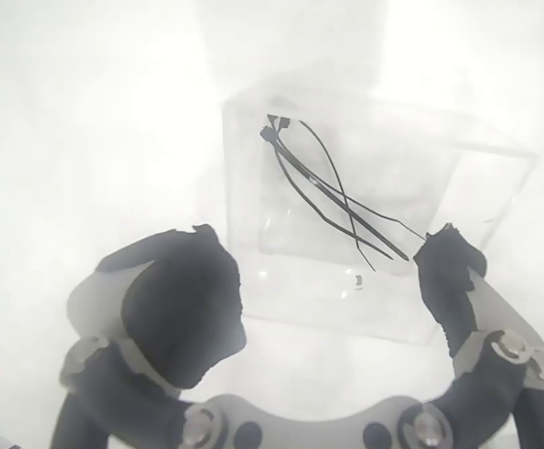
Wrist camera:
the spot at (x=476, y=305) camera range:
8.3 cm
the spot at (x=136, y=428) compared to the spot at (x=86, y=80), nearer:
the spot at (x=136, y=428)
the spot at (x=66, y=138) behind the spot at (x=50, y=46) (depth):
2.2 cm
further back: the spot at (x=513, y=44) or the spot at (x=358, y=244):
the spot at (x=358, y=244)
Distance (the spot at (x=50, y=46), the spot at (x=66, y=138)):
3.9 cm
